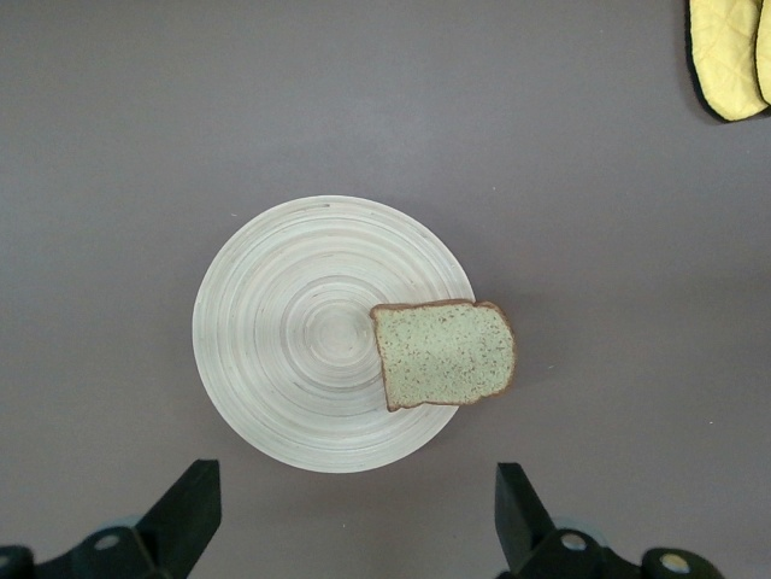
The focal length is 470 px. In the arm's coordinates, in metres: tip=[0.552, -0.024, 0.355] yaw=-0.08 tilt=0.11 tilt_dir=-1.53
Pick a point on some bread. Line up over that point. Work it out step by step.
Bread: at (448, 352)
Going straight down, the gripper lands at: (375, 290)
Error right in the image: about 0.074 m
Error up in the image: about -0.058 m
Image right, in the arm's axes = (cos(yaw), sin(yaw)) = (cos(-0.08), sin(-0.08)) = (0.997, -0.080)
Image up, in the arm's axes = (-sin(yaw), cos(yaw)) = (0.080, 0.997)
Move = error right * image right + error up * image up = 0.074 * (0.997, -0.080) + (-0.058) * (0.080, 0.997) = (0.069, -0.064) m
Goal = tip + move = (0.552, -0.024) + (0.069, -0.064) = (0.621, -0.088) m
Distance to move = sqrt(0.069^2 + (-0.064)^2) = 0.094 m
Lined up before moving (within 0.02 m)? 0.094 >= 0.02, so no
